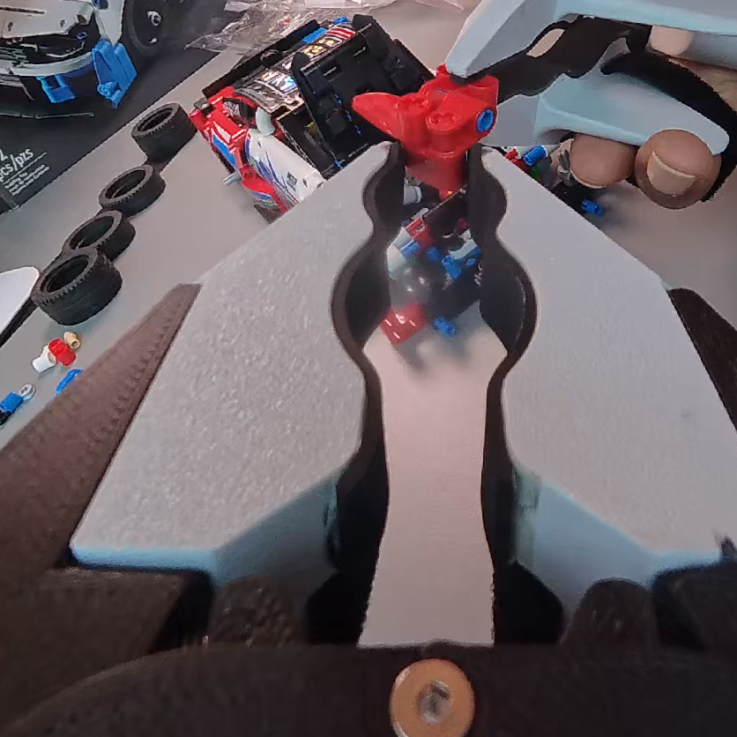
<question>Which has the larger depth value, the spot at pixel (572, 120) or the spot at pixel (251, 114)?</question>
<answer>spot at pixel (251, 114)</answer>
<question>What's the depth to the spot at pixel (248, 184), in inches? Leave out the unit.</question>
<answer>15.2</answer>
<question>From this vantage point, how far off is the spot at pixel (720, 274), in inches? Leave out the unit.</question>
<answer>9.5</answer>
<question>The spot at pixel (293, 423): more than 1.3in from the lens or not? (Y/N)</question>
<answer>Y</answer>
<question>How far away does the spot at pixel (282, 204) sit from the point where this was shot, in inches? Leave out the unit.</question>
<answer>14.7</answer>
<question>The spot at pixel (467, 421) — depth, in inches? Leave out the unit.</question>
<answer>10.0</answer>
